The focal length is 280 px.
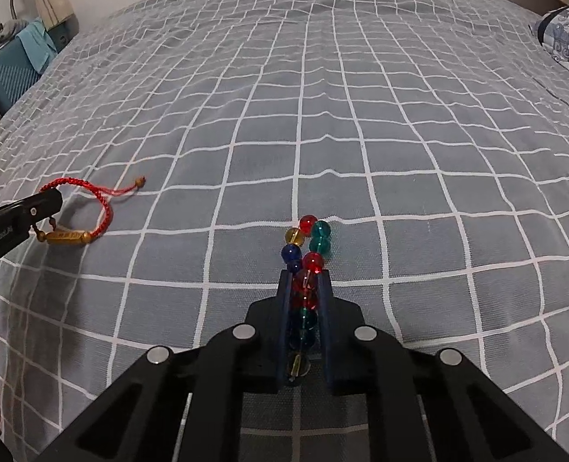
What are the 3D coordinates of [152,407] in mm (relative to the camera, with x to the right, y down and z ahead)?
(-29, 39, 46)

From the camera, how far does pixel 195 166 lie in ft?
0.64

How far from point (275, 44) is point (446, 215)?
36.4cm

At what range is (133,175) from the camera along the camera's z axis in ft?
0.65

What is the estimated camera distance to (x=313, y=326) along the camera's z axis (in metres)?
0.11

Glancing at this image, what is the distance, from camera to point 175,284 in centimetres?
14.1

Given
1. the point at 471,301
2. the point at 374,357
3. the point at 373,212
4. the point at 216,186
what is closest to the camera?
the point at 374,357

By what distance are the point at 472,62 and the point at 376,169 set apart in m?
0.33

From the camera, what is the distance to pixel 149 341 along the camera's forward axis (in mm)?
124

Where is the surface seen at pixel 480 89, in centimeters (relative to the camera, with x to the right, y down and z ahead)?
(23.3, -16.8, 23.8)

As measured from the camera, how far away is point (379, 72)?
0.27m

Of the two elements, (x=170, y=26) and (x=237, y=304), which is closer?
(x=237, y=304)

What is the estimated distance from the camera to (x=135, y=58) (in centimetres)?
42.8

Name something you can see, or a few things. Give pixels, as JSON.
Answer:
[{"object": "gold tube charm", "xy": [67, 238]}]

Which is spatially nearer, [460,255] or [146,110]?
[460,255]

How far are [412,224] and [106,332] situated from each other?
18.5 cm

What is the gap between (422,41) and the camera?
335 millimetres

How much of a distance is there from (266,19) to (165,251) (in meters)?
0.53
